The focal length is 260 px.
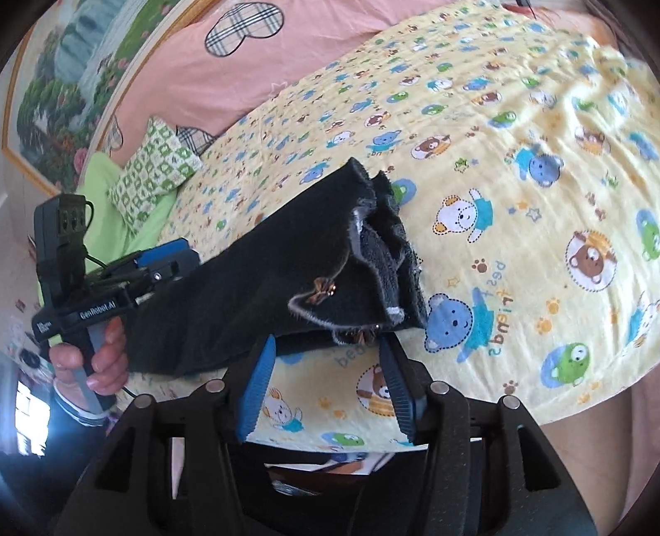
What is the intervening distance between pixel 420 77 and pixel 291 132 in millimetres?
230

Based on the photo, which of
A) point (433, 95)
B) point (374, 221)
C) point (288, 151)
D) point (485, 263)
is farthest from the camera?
point (288, 151)

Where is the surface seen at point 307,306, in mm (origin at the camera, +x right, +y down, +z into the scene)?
(-10, 17, 115)

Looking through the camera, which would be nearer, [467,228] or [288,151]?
[467,228]

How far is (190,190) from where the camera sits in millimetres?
605

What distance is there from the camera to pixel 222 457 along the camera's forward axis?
0.047 m

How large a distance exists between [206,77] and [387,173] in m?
0.644

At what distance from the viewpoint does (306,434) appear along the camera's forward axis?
14.0 cm

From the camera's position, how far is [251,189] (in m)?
0.383

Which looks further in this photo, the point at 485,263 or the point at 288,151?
the point at 288,151

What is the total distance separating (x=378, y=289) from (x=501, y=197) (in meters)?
0.087

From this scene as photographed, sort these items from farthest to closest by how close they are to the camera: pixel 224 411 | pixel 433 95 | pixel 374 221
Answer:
pixel 433 95
pixel 374 221
pixel 224 411

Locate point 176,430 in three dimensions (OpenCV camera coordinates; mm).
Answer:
(-50, 53, 59)

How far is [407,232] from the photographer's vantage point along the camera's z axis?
0.141 m

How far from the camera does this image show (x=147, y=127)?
54.9cm

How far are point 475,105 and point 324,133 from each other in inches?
7.61

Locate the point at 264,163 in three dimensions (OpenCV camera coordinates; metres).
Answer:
(-0.114, -0.184, 0.414)

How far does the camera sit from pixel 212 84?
49.3 cm

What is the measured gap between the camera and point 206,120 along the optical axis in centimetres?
57.3

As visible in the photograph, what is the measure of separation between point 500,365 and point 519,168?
0.109 m

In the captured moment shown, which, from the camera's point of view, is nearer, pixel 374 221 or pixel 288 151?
pixel 374 221

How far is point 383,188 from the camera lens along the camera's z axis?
0.149 metres

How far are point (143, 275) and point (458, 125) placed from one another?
282mm
